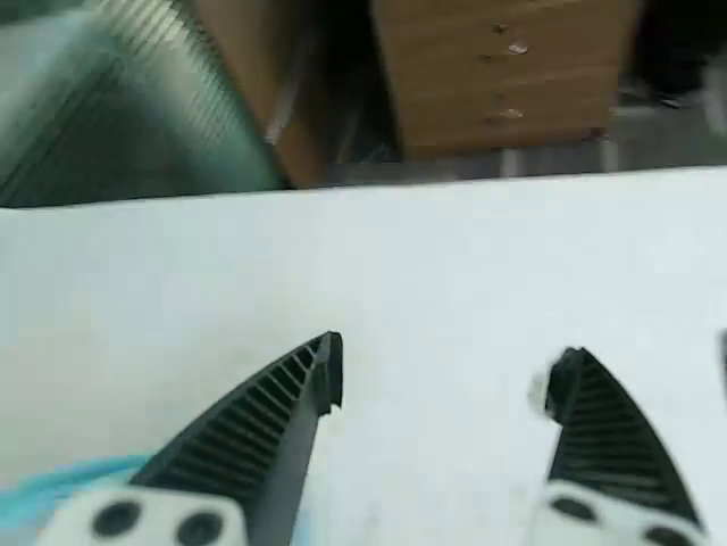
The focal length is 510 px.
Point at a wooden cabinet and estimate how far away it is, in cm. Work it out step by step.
Pixel: (500, 69)
Edges: (386, 78), (617, 78)
Size in pixels = 617 - 386 = 231 px
True size ≈ 58.7 cm
Depth = focal length * true size / size in pixels = 510 * 58.7 / 231 = 129.6 cm
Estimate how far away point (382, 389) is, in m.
0.378
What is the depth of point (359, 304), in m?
0.421
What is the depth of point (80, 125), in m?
0.892
